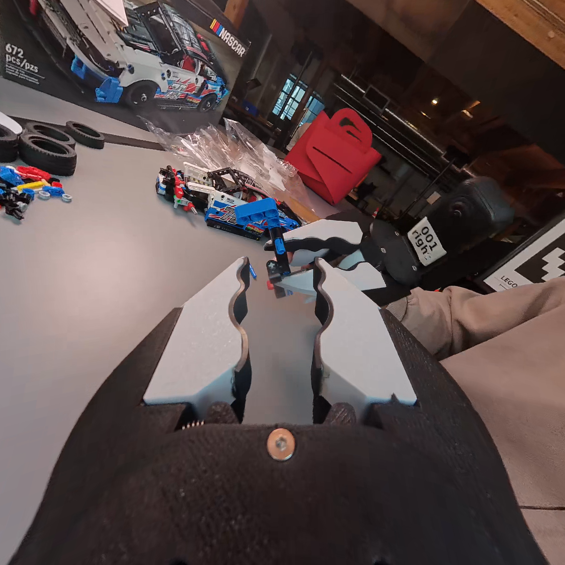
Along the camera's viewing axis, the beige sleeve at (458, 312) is 38.1 centimeters out.
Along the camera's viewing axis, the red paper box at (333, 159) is 93.5 centimeters out.
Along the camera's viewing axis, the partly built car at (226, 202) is 35.7 centimeters out.
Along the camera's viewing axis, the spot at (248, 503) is 4.2 centimeters out.
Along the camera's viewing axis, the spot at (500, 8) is 255.4 centimeters out.
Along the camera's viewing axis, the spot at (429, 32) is 295.9 centimeters out.
